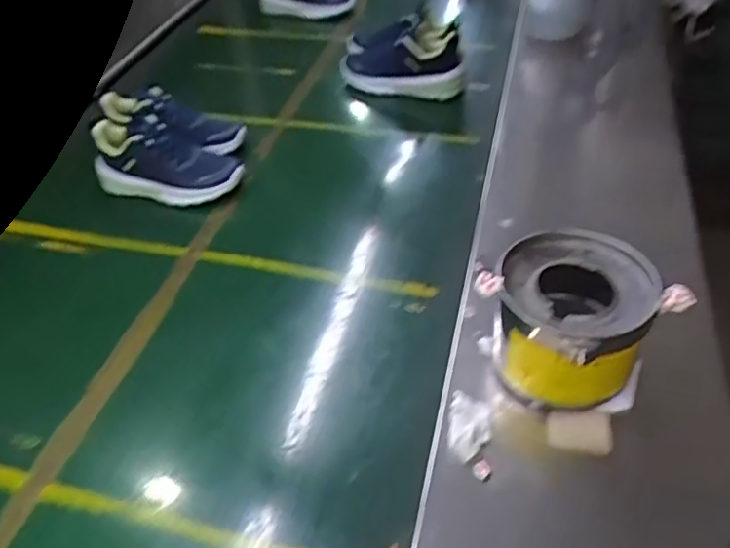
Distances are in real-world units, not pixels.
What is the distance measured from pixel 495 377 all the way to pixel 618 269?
0.522 ft

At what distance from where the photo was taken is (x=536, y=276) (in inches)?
22.10

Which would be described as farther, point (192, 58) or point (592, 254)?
point (192, 58)

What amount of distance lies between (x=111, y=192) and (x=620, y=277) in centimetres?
72.9

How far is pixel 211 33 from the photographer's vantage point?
135.7 cm

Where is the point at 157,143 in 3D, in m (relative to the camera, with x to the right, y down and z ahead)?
(-0.299, -0.188, 0.864)

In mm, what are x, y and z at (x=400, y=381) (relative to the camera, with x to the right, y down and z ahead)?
(40, 122, 680)

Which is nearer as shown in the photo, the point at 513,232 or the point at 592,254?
the point at 592,254

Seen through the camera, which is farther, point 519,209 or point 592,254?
point 519,209

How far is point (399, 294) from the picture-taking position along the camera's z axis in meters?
0.74

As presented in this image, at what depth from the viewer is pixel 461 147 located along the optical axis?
37.93 inches

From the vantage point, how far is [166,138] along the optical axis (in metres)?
0.87

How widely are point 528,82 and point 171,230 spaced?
83.2 centimetres

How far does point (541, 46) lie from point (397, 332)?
0.73 m

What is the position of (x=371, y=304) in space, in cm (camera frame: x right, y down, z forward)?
(0.8, 3.7, 73.0)

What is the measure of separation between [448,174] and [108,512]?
0.73 m

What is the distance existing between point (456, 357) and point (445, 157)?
0.48 meters

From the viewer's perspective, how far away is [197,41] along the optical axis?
1.39 metres

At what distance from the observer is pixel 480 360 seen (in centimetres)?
62.2

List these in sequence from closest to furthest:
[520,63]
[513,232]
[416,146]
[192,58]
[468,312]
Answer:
[468,312] < [513,232] < [416,146] < [520,63] < [192,58]

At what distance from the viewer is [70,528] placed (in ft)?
1.82

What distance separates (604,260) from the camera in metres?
0.58

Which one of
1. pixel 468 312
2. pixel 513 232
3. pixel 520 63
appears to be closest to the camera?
pixel 468 312
